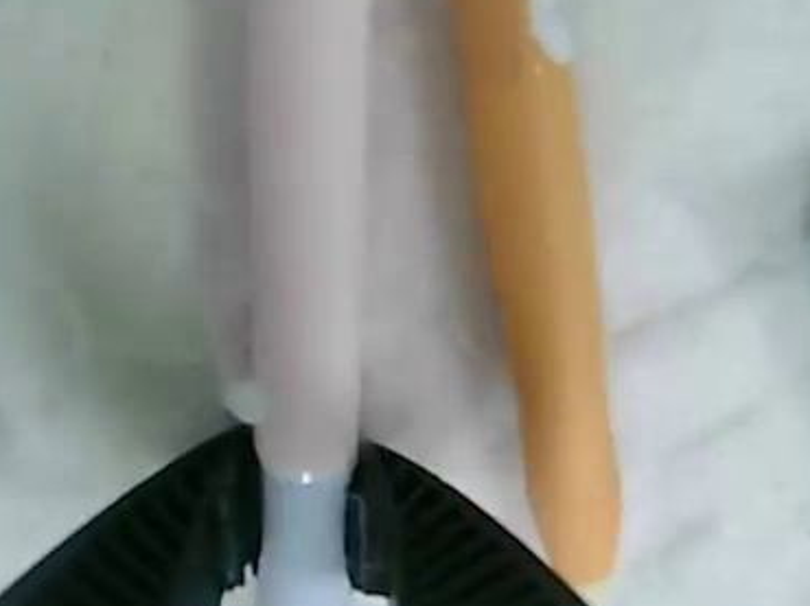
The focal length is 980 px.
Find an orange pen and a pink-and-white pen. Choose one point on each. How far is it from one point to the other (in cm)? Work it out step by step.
Orange pen: at (528, 281), depth ≈ 12.5 cm
Pink-and-white pen: at (305, 193), depth ≈ 12.4 cm
Offset in the image plane ≈ 3.0 cm
Depth offset = 12.5 − 12.4 = 0.1 cm
Straight-line distance = √(offset in the image plane² + depth offset²) = √(3.0² + 0.1²) = 3.0 cm
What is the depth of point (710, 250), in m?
0.136
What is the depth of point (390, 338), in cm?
14.1
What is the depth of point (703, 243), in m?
0.136
